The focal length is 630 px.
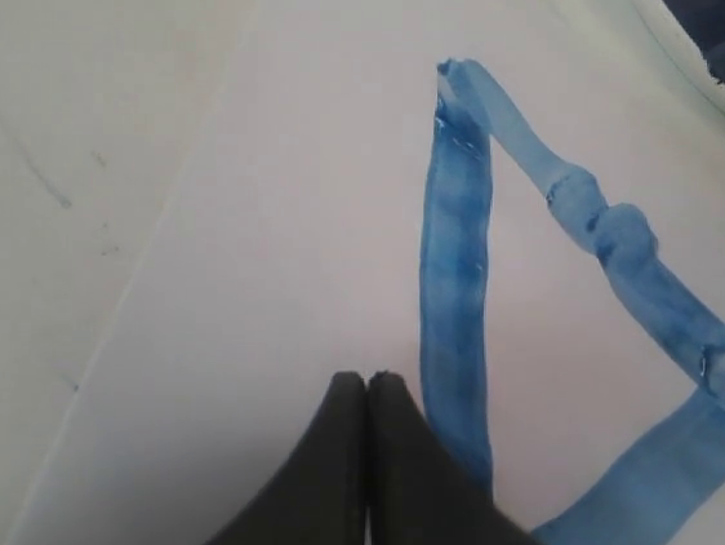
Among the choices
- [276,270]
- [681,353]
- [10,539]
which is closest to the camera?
[10,539]

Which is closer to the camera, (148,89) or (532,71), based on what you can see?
(148,89)

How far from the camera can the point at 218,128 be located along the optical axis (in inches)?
5.66

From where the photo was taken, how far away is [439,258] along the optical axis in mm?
160

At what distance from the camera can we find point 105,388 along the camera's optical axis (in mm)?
113

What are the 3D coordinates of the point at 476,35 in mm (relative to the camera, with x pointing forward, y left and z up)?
(201, -36, 75)

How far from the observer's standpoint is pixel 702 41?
0.238 meters

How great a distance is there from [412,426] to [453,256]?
0.074 m

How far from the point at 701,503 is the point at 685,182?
11.0 cm

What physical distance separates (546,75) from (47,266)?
164 mm

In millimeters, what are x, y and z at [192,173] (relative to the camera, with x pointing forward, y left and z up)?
(136, 37, 21)

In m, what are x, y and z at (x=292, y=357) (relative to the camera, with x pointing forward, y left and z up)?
(0.132, 0.015, -0.017)

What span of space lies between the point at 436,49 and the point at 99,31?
0.314ft

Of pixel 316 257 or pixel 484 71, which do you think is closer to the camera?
pixel 316 257

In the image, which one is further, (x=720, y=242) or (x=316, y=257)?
(x=720, y=242)

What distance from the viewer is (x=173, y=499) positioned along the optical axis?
11.2 centimetres

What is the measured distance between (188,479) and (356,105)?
0.100m

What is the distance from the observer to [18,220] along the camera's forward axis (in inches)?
4.57

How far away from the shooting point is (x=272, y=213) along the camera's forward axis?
0.466ft

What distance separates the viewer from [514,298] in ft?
0.546

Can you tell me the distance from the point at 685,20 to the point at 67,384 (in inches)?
9.44

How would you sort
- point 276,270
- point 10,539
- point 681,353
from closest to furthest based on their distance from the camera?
point 10,539
point 276,270
point 681,353

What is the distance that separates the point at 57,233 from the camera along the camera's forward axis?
0.118m
